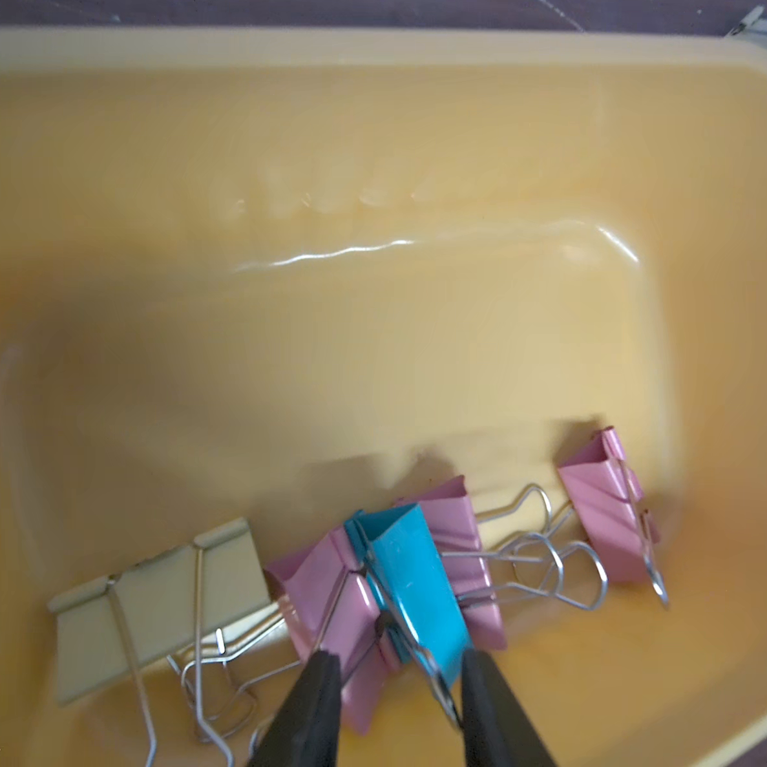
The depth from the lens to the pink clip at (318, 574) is 12.8 cm.
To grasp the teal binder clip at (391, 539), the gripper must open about 2.1 cm.
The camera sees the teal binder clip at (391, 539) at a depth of 12.8 cm.
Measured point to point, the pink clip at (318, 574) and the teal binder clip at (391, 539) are 2.4 cm apart.
